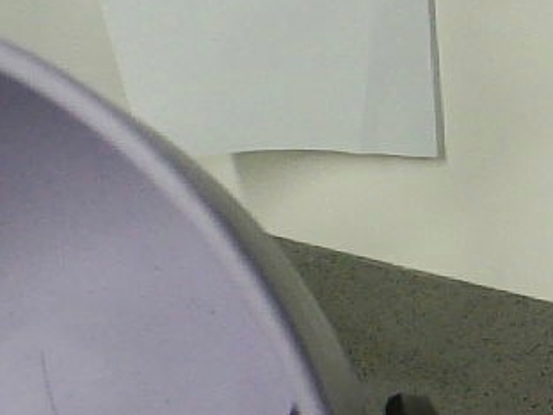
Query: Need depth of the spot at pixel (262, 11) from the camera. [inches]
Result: Approximately 21.4 in.
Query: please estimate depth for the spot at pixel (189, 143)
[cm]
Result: Approximately 62.1 cm.
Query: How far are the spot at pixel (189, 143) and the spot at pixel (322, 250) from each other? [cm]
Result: Approximately 13.8 cm.
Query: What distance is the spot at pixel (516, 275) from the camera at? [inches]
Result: Approximately 23.5 in.
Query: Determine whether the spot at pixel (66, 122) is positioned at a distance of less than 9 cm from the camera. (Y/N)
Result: N.
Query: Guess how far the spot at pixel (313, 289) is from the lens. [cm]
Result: Approximately 65.4 cm.
